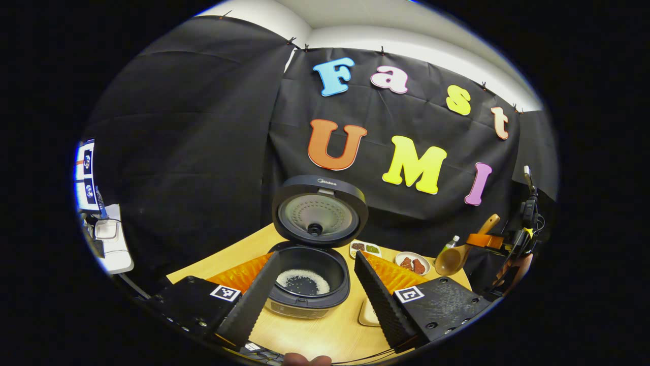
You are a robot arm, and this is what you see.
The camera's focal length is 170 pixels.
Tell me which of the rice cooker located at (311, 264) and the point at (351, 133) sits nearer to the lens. rice cooker located at (311, 264)
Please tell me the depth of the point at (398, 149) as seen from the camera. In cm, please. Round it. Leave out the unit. 79
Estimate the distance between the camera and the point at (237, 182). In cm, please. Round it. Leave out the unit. 84
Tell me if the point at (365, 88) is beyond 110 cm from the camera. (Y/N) N
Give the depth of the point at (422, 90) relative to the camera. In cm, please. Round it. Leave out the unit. 66
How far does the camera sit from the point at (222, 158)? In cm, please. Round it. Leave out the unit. 72
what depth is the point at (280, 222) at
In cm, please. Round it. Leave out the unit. 40
